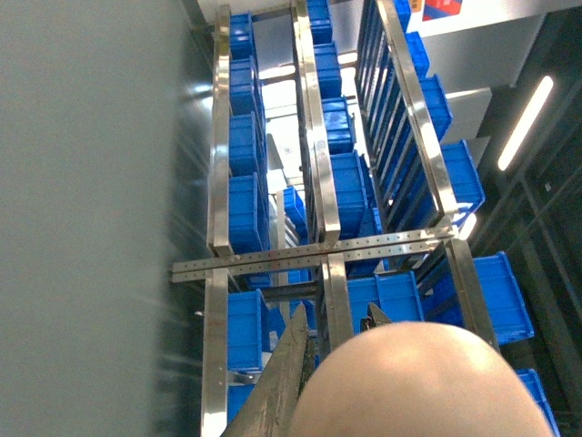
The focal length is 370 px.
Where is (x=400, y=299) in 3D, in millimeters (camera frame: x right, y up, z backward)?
(445, -319, -1597)

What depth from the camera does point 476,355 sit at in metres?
0.068

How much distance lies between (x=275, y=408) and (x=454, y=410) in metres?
0.032

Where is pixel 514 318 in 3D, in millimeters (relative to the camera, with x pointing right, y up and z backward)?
(871, -372, -1464)

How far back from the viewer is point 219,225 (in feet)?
5.906

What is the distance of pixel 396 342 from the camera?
0.072 metres

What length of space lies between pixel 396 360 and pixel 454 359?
1.0cm

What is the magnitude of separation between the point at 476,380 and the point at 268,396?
0.127ft

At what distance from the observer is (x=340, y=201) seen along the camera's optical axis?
5.915ft

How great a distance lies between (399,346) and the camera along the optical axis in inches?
2.80

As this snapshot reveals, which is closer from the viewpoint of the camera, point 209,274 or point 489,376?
point 489,376

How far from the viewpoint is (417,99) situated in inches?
76.39

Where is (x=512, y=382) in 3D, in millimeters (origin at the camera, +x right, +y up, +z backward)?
(39, -29, -66)

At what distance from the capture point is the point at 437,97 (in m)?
2.023

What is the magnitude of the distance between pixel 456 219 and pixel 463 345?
1921mm

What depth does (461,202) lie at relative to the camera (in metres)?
1.728

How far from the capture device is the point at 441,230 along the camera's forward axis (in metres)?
1.731

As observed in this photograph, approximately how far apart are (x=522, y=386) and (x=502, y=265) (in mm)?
1681

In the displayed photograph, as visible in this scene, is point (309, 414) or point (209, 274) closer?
point (309, 414)
